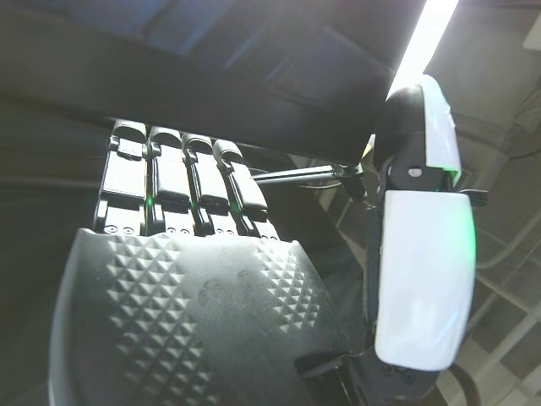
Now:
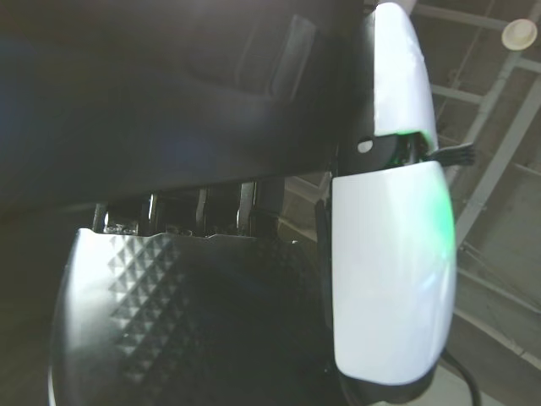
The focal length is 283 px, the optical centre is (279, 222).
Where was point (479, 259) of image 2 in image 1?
out of view
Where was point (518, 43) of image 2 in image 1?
out of view
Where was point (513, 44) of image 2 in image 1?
out of view
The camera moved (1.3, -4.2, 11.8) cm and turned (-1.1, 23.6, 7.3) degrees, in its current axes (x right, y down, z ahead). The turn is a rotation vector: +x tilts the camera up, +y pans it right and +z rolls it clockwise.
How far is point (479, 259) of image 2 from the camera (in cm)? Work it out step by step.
Match in image 1: out of view, so can't triangulate
Depth by eye ≈ 210.3 cm
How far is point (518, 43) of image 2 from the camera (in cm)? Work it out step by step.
Match in image 1: out of view, so can't triangulate
Depth by eye ≈ 149.5 cm
